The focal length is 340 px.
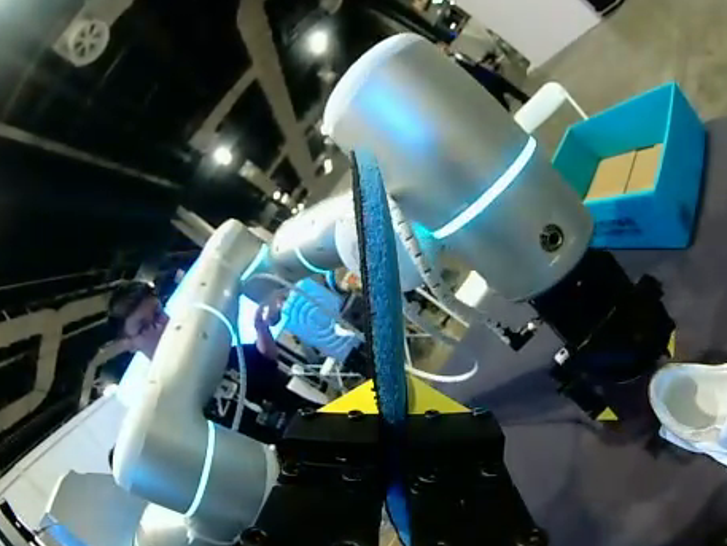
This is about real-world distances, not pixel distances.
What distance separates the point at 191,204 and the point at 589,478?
775.3 centimetres

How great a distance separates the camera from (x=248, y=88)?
5.688 m

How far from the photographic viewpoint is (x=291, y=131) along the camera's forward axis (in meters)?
7.107

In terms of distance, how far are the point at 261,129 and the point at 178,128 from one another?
79.78 inches

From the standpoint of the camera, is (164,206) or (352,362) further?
(164,206)

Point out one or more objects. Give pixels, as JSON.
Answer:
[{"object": "insole", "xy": [377, 277]}]

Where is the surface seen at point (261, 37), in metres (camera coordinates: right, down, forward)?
(-2.008, -4.274, 4.873)

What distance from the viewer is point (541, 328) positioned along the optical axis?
642 millimetres

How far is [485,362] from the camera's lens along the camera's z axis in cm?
76.4

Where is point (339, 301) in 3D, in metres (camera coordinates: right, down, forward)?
(-0.224, 0.267, 3.122)

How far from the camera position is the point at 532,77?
4805 millimetres

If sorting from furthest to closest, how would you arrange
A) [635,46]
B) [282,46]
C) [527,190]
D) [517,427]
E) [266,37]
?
[282,46], [266,37], [635,46], [517,427], [527,190]

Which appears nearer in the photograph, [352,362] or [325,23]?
[352,362]

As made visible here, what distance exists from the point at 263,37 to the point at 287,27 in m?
0.569

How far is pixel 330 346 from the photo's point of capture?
3.253m

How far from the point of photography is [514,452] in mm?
501

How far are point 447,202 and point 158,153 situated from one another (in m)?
6.514

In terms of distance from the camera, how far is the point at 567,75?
333.4cm
